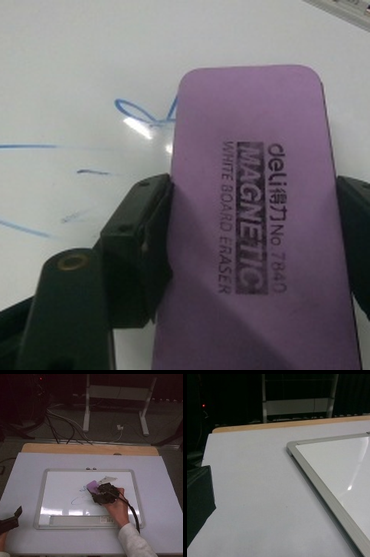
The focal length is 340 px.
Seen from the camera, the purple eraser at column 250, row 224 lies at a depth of 8.2 centimetres.
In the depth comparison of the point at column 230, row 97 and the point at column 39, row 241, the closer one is the point at column 230, row 97.
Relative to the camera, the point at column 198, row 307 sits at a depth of 7.8 centimetres.
